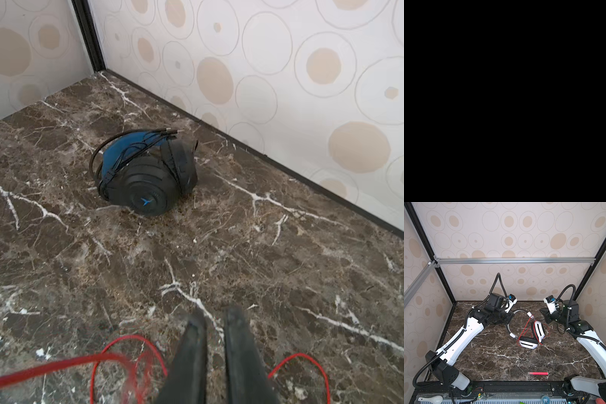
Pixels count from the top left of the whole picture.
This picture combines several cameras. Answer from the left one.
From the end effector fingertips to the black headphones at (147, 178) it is 34 cm.
